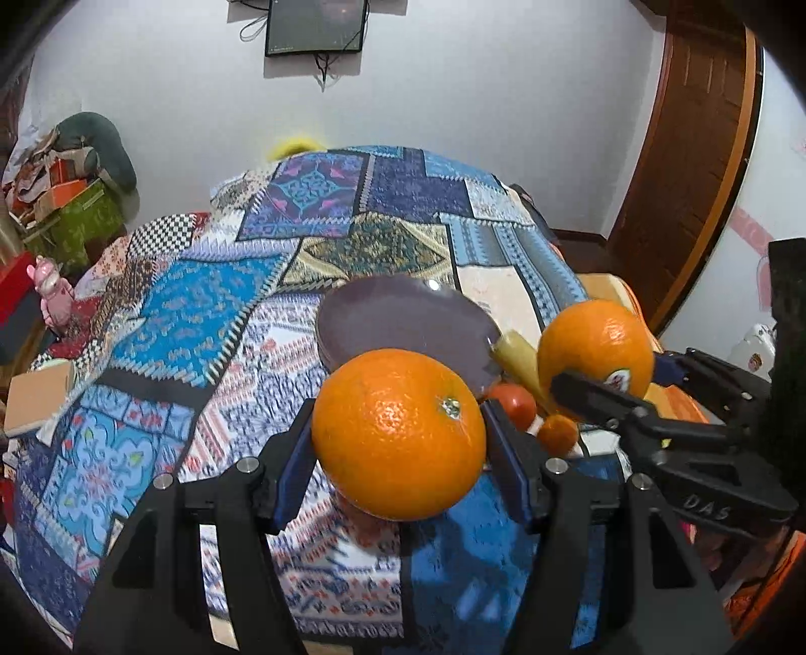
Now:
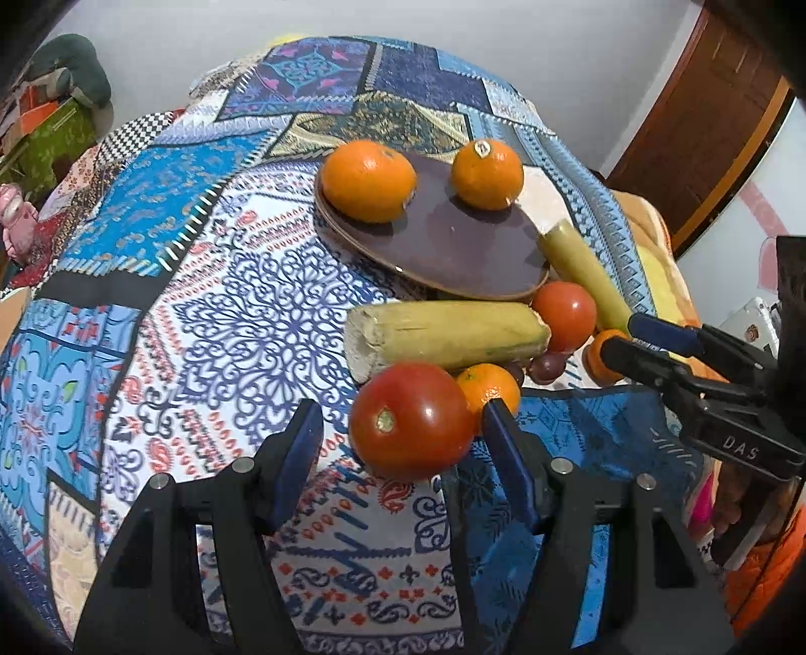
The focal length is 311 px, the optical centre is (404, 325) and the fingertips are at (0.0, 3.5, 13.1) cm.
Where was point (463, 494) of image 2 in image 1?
[413, 539]
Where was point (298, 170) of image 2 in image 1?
[305, 303]
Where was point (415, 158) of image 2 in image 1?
[398, 282]
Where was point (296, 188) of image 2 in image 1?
[304, 319]
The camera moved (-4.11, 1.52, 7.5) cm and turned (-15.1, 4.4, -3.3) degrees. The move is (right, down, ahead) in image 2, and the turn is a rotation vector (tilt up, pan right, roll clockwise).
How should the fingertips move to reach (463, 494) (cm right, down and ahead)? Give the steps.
Match in image 1: (413, 539)
Lens distortion: too large to triangulate
Depth by eye ≈ 12.1 cm
Right of the camera ≈ 2.6 cm
Down from the camera ≈ 7.5 cm
Offset = (right, down, depth) - fingertips = (2.6, 7.5, 12.1) - (0.0, 3.5, 13.1) = (2.6, 4.0, -1.0) cm
Between the fingers? no
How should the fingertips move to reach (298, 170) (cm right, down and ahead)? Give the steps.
Match in image 1: (305, 303)
Lens distortion: too large to triangulate
Depth by eye ≈ 22.8 cm
Right of the camera ≈ -8.9 cm
Down from the camera ≈ -13.0 cm
Offset = (right, down, depth) - fingertips = (-8.9, -13.0, 22.8) - (0.0, 3.5, 13.1) = (-8.9, -16.5, 9.7) cm
Between the fingers? no
